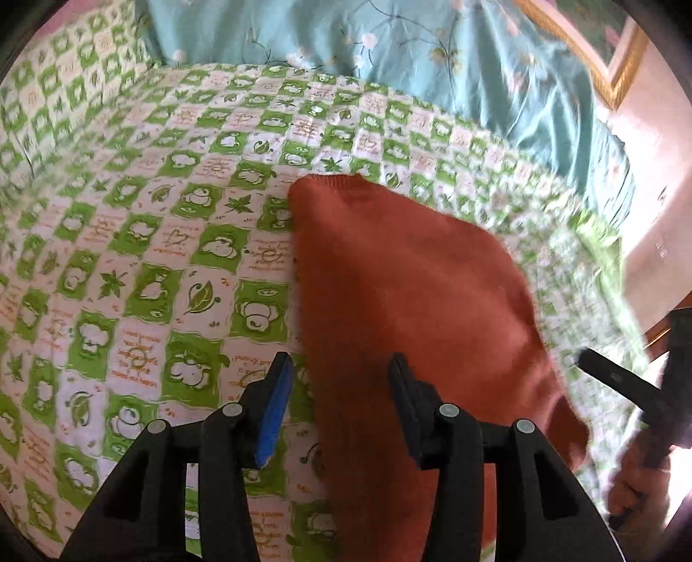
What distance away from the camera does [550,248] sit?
0.36 meters

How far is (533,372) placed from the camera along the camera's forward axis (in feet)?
0.56

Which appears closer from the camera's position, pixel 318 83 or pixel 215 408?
pixel 215 408

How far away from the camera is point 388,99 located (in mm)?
329

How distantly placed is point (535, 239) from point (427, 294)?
34.0cm

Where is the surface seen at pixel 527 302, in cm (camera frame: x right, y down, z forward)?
(18.0, 1.1, 21.0)

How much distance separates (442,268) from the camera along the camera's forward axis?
20.1cm

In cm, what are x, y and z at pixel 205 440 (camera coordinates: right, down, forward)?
(-3.9, 4.3, 6.1)

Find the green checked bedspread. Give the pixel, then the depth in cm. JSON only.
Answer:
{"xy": [152, 260], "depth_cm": 16.2}

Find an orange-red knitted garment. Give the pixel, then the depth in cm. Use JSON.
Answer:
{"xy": [411, 281], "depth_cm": 17.5}

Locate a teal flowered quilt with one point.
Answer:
[389,52]

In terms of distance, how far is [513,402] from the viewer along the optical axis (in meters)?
0.15

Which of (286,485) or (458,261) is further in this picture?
(458,261)

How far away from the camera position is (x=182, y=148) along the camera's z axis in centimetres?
22.3

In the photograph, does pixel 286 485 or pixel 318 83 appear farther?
pixel 318 83

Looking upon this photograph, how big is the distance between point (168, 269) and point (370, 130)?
294mm

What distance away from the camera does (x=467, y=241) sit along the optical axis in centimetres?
23.4

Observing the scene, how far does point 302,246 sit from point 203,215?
94 mm

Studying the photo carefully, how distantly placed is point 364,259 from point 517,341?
0.483ft

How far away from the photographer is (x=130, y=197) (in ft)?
0.58
